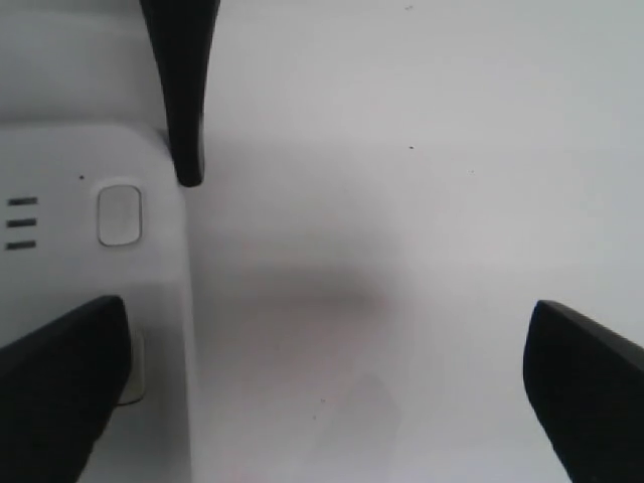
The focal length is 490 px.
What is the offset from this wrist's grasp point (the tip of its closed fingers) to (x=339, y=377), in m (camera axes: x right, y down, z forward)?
(0.005, 0.020, 0.049)

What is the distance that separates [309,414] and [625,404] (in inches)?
4.01

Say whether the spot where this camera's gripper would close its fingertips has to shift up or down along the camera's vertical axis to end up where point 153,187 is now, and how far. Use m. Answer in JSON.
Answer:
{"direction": "up", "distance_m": 0.044}

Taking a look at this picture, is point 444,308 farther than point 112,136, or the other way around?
point 444,308

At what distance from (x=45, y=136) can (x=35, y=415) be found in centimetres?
9.3

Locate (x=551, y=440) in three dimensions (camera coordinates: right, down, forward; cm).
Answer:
(5.1, 4.8, 11.0)

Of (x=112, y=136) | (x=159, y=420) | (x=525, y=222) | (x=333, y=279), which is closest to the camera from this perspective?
(x=159, y=420)

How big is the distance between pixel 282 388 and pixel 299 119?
0.333 feet

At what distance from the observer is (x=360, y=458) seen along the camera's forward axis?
163mm

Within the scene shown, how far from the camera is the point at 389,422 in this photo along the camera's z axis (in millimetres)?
168

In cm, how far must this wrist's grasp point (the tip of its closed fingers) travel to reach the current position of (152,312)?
5.3

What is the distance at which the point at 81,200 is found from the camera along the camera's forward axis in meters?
0.15

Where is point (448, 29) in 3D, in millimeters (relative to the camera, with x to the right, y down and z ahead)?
(57, -86, 223)

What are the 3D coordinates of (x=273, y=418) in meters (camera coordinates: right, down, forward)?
(-0.016, 0.064, 0.162)

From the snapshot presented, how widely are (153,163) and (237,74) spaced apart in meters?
0.06

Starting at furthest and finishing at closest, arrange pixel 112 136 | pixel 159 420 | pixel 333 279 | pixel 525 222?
pixel 525 222
pixel 333 279
pixel 112 136
pixel 159 420

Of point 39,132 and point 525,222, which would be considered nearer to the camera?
point 39,132

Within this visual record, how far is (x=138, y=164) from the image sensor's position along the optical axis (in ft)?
0.50

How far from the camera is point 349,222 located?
0.614 ft

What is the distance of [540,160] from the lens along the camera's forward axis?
210 millimetres

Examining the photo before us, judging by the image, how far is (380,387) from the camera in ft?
0.56

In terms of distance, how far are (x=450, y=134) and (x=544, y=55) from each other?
0.214 feet

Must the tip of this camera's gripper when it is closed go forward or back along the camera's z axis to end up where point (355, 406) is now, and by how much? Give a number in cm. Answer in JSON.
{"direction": "forward", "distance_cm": 4.7}

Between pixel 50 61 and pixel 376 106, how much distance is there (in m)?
0.12

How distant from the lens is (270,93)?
7.81 inches

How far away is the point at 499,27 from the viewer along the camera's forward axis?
22.8 centimetres

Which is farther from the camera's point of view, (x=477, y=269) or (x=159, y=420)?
(x=477, y=269)
